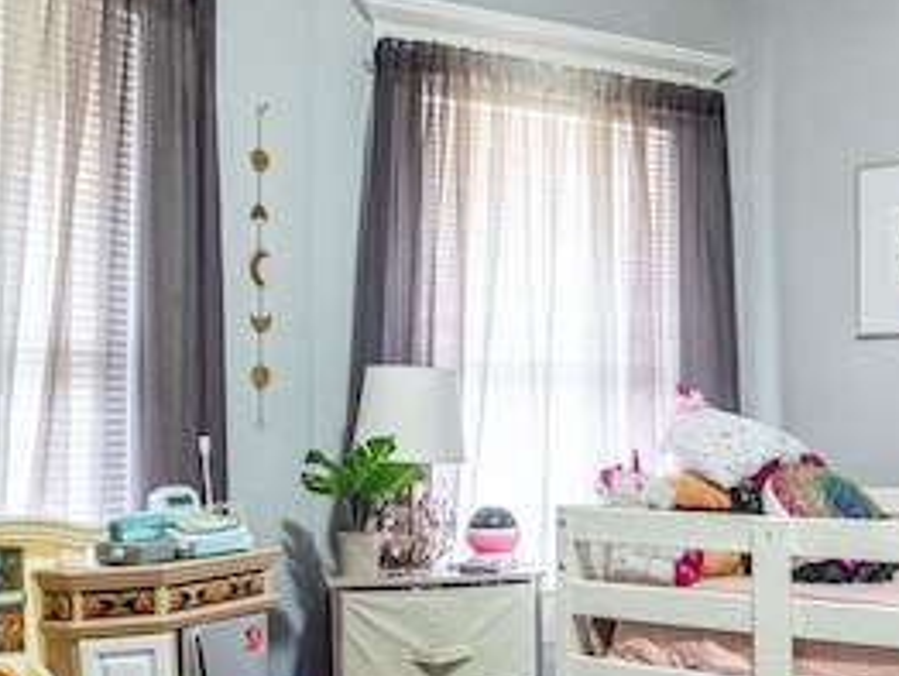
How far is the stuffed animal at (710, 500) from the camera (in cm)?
253.4
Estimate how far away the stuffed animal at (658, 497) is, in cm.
238.3
